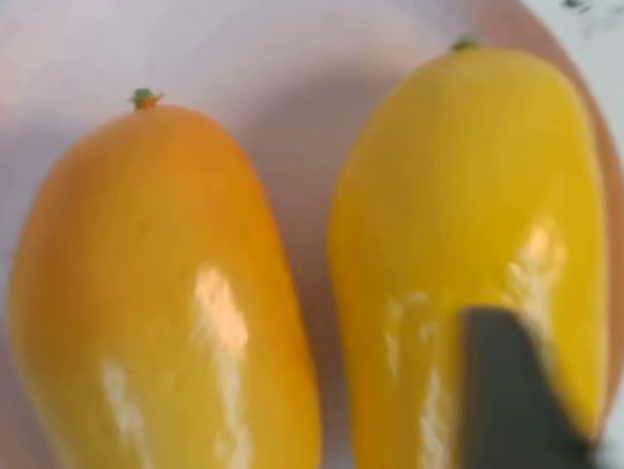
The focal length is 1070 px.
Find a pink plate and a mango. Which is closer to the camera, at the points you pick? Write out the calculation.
Pink plate: pixel (274, 15), depth ≈ 27.7 cm
Mango: pixel (156, 330), depth ≈ 21.5 cm
Comparison: 21.5 < 27.7
Answer: mango
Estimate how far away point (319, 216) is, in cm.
27.9
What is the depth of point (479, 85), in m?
0.224
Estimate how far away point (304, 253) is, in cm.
27.9
